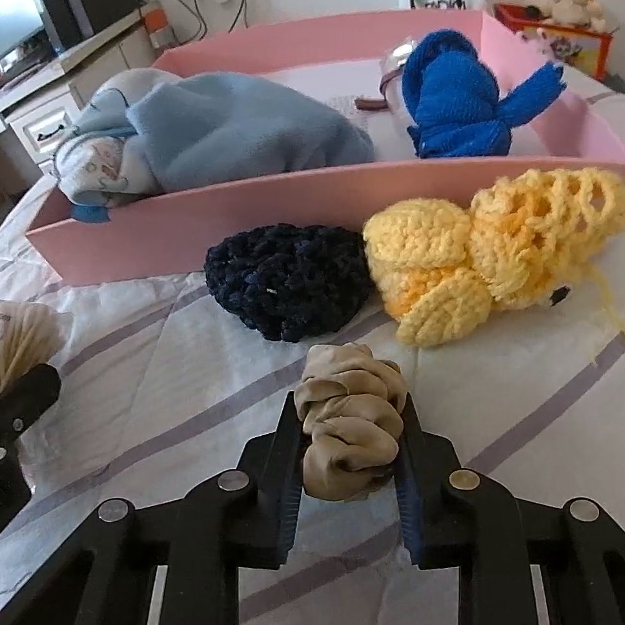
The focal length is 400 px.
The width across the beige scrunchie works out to 2.7 cm.
